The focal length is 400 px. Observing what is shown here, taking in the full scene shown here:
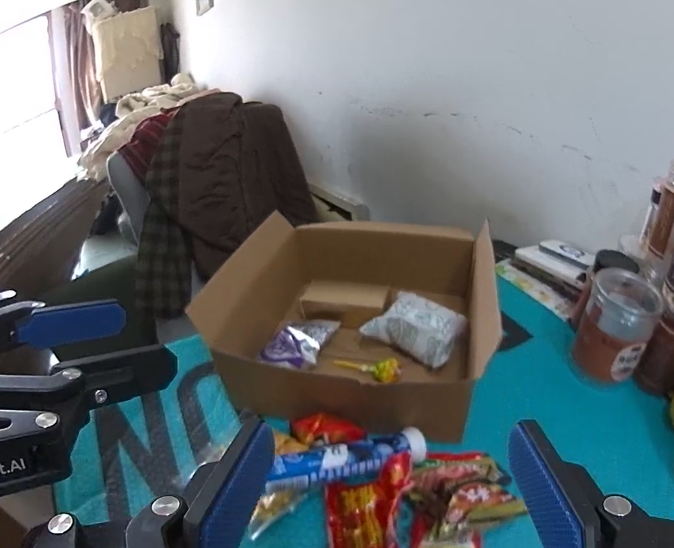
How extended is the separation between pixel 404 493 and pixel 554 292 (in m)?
0.377

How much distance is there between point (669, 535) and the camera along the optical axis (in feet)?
0.157

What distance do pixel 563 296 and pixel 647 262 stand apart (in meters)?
0.165

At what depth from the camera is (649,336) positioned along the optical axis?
30.6cm

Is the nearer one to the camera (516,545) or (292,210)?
(516,545)

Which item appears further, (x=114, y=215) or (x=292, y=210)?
(x=114, y=215)

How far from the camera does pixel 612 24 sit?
357 millimetres

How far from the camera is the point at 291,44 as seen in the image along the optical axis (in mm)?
1085

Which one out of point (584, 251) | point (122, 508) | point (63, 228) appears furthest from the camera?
point (63, 228)

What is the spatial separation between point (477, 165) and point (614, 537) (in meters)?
0.697

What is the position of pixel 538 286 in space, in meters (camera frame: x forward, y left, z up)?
(0.524, -0.289, -0.014)

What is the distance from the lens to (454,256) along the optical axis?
481 mm

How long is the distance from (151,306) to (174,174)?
0.291 m

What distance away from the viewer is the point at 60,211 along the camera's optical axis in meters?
0.898

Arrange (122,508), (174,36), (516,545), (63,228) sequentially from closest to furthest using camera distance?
(516,545), (122,508), (63,228), (174,36)

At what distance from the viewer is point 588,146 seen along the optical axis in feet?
1.537

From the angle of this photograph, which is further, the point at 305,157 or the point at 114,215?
the point at 114,215

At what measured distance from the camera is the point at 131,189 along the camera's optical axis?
80.2cm

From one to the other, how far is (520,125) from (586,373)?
0.405 metres

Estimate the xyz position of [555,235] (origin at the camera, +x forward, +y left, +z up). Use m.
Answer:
(0.571, -0.348, 0.069)

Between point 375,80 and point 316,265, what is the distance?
1.714 ft

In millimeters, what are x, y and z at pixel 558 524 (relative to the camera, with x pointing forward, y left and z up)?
(65, -47, -54)

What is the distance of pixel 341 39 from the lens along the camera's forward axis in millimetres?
875
